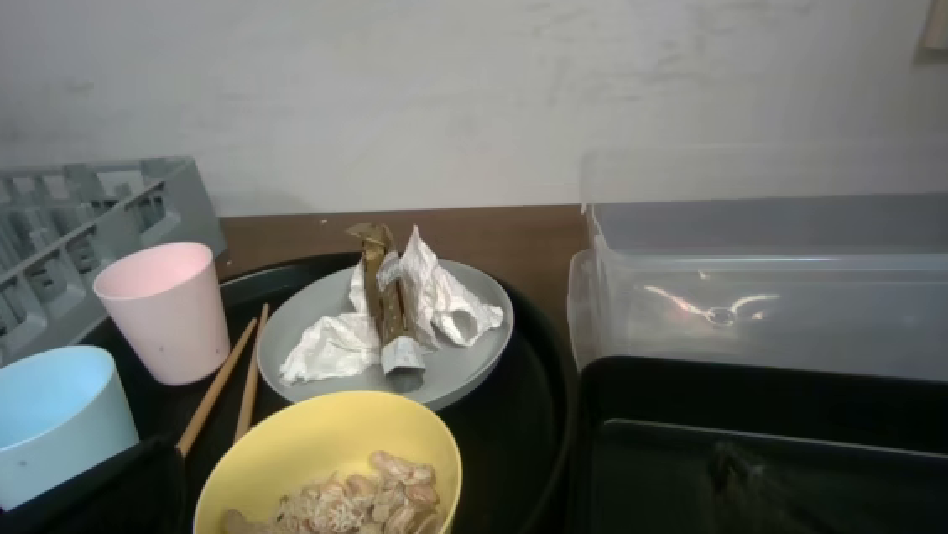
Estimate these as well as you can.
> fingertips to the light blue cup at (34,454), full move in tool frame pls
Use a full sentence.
In the end effector's own frame, reaching the light blue cup at (34,454) takes a move of 180 millimeters left, 104 millimeters down and 110 millimeters forward.
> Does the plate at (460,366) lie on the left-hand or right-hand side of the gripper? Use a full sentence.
In the photo, the plate at (460,366) is found to the right of the gripper.
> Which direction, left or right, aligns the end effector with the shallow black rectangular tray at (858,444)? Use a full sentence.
The shallow black rectangular tray at (858,444) is positioned to the gripper's right.
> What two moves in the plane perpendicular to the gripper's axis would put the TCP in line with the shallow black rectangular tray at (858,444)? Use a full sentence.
In the gripper's frame, pointing the fingers straight at the shallow black rectangular tray at (858,444) calls for a shift of 224 millimeters right and 135 millimeters down.
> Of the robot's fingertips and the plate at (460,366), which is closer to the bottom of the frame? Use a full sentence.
The robot's fingertips are nearer the bottom of the frame than the plate at (460,366).
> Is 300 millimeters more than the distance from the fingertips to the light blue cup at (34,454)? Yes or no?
yes
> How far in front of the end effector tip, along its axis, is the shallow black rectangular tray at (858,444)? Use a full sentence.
To be level with the shallow black rectangular tray at (858,444), the gripper must still advance 153 millimeters.
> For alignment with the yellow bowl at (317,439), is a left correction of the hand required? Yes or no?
yes
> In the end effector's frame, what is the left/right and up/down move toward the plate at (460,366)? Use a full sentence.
In the gripper's frame, pointing the fingers straight at the plate at (460,366) calls for a shift of 14 millimeters right and 146 millimeters down.
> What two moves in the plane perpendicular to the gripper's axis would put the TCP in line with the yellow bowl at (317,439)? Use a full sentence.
Aligning the claw with the yellow bowl at (317,439) in the gripper's frame takes 67 millimeters left and 137 millimeters down.
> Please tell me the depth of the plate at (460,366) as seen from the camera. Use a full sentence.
The image puts the plate at (460,366) at a depth of 374 millimeters.
